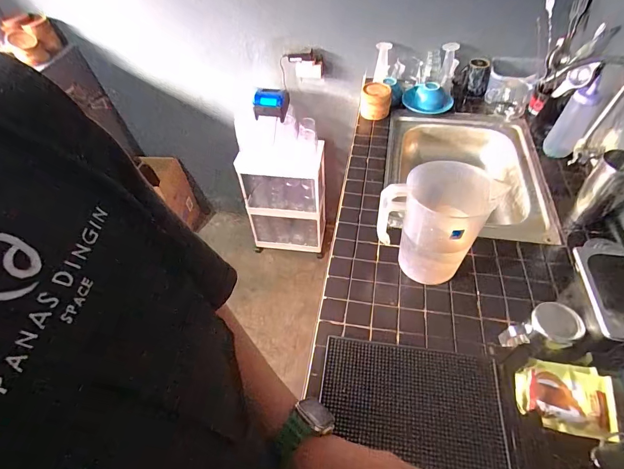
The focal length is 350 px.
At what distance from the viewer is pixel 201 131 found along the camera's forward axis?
5.519 feet

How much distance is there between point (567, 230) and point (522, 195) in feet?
0.555

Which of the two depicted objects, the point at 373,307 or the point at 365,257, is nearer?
the point at 373,307

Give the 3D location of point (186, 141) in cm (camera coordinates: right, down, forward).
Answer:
(-64.5, -47.7, 178.1)

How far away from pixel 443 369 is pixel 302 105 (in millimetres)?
1211

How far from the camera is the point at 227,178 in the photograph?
6.210 ft

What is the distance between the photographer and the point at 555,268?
2.466 ft

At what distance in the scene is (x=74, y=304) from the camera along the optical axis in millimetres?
169

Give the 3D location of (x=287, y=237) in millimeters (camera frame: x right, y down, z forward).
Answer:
(-132, 15, 1823)

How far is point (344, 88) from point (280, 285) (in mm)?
953

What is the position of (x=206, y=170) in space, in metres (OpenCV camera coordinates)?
(-0.578, -0.353, 1.898)

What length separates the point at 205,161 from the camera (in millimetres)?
1835

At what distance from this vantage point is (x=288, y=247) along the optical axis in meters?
1.854

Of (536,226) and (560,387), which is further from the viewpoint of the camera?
(536,226)

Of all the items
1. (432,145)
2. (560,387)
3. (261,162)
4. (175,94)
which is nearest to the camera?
(560,387)

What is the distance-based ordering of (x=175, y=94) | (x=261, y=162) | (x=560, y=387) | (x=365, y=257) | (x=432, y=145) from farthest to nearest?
1. (x=175, y=94)
2. (x=261, y=162)
3. (x=432, y=145)
4. (x=365, y=257)
5. (x=560, y=387)

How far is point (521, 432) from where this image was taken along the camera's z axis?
503mm

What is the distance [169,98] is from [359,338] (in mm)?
1512

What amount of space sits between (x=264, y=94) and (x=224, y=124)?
0.406 meters

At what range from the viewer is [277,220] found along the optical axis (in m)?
1.752

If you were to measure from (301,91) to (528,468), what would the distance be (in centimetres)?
135.7

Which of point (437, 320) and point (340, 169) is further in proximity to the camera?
point (340, 169)

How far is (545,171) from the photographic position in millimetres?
950
